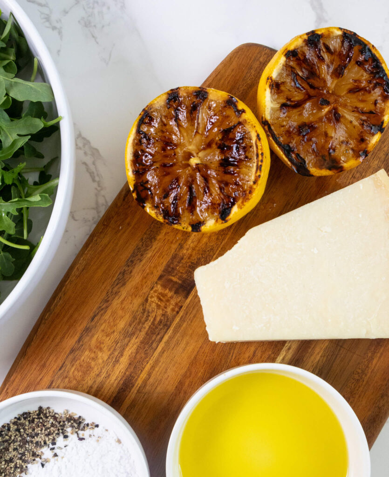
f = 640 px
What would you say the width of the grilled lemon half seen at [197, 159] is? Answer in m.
Side to side, the width of the grilled lemon half seen at [197, 159] is about 0.063 meters.
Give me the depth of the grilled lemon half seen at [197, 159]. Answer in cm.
From the lens, the grilled lemon half seen at [197, 159] is about 27.8 centimeters away.
